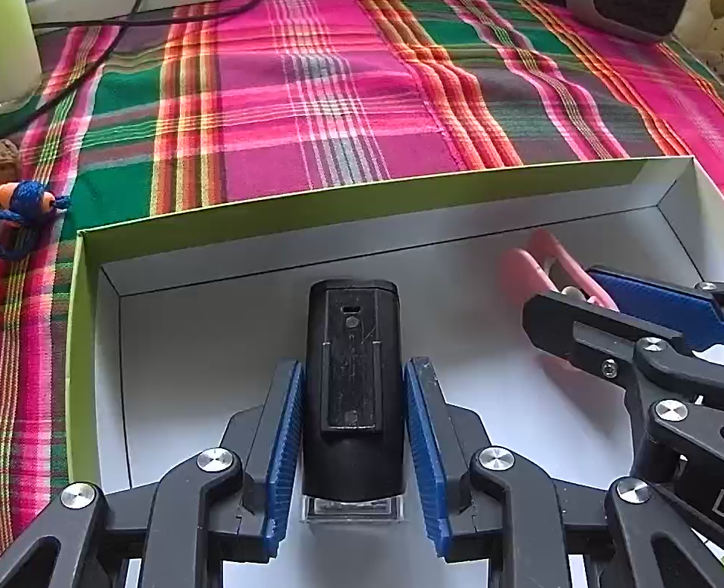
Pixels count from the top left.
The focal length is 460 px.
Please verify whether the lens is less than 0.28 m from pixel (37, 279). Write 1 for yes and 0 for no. 1
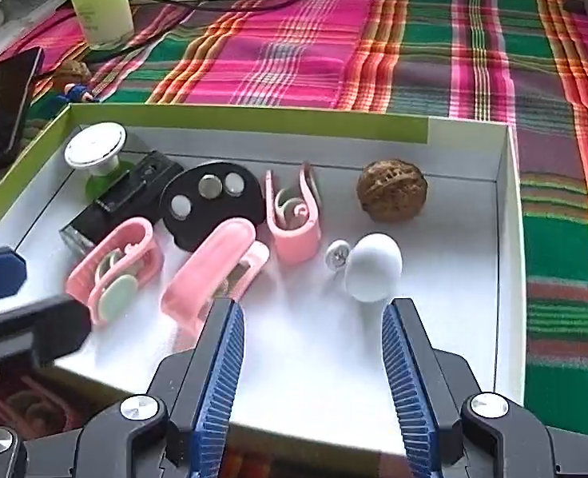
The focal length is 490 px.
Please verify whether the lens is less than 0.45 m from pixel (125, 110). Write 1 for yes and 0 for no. 1
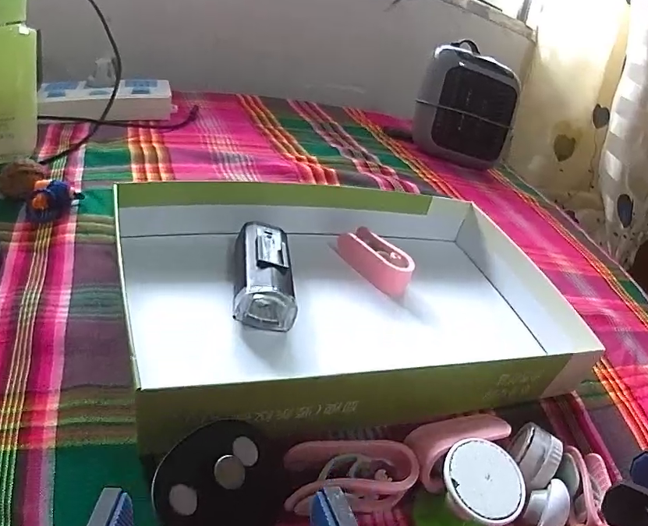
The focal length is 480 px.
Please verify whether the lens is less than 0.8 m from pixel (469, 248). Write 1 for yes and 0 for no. 1
